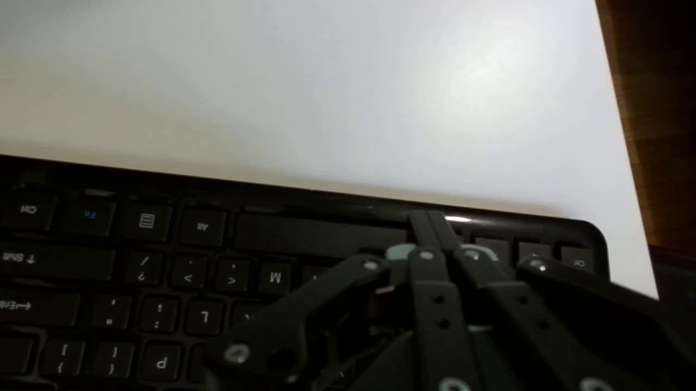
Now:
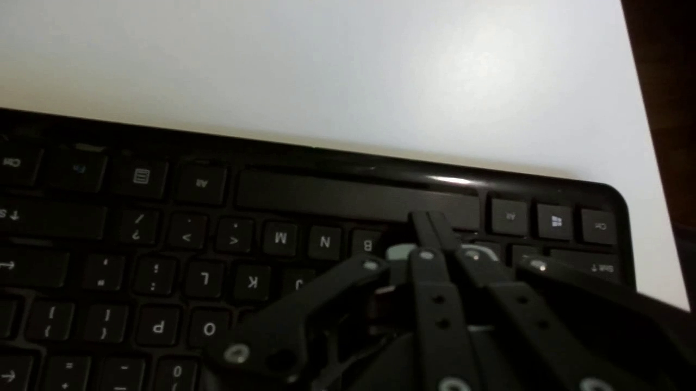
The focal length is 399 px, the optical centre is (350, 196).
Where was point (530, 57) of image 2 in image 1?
[515, 98]
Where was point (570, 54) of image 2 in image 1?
[554, 95]
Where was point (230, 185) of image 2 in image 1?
[229, 228]
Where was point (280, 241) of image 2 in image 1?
[275, 281]
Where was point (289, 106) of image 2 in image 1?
[285, 149]
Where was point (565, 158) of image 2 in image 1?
[548, 196]
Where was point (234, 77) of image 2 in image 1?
[234, 122]
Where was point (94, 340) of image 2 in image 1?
[103, 376]
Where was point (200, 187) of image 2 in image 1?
[201, 230]
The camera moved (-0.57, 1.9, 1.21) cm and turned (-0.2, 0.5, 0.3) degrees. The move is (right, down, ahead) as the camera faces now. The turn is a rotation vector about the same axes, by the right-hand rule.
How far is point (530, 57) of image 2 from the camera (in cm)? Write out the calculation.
In image 1: (515, 98)
Lens distortion: small
Corrected for the turn = (515, 98) rotated by (0.2, -0.5, -0.3) degrees = (511, 96)
Parallax in y = 96 - 57 = 39 px
Pixels from centre = 96 - 196 = -100 px
Depth = (focal length * move down - pixels from centre * move ahead) / parallax = (399 * 1.9 - (-100) * 1.21) / 39 = (758.1 - (-121)) / 39 = 879.1 / 39 = 22.5 cm
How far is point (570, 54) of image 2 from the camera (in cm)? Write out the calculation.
In image 1: (554, 95)
Lens distortion: small
Corrected for the turn = (554, 95) rotated by (0.2, -0.5, -0.3) degrees = (549, 93)
Parallax in y = 93 - 54 = 39 px
Pixels from centre = 93 - 196 = -103 px
Depth = (focal length * move down - pixels from centre * move ahead) / parallax = (399 * 1.9 - (-103) * 1.21) / 39 = (758.1 - (-124.63)) / 39 = 882.73 / 39 = 22.6 cm
